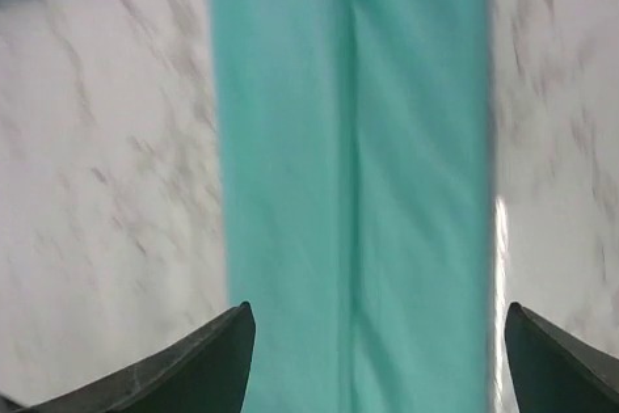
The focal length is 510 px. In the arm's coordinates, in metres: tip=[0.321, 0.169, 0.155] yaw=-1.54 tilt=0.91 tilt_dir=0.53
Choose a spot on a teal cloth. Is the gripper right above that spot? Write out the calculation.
Teal cloth: at (350, 49)
Spot straight below the gripper: (519, 264)
Error right in the picture ≈ -0.098 m
Error up in the picture ≈ 0.121 m
Picture right, in the arm's axes = (cos(yaw), sin(yaw)) = (cos(-1.54), sin(-1.54)) = (0.031, -1.000)
Picture up, in the arm's axes = (-sin(yaw), cos(yaw)) = (1.000, 0.031)
Move = error right × picture right + error up × picture up = -0.098 × (0.031, -1.000) + 0.121 × (1.000, 0.031) = (0.118, 0.102) m
Target = tip + move = (0.321, 0.169) + (0.118, 0.102) = (0.439, 0.271) m
Length of the move = √(0.118² + 0.102²) = 0.156 m
Lined up (within 0.02 m)? 0.156 ≥ 0.02, so no
